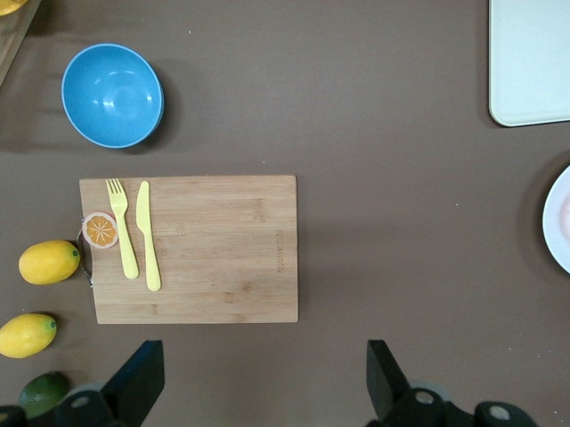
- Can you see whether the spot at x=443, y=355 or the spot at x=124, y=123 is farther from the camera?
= spot at x=443, y=355
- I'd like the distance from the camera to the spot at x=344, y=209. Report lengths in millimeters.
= 538
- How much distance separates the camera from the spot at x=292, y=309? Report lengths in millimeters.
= 556
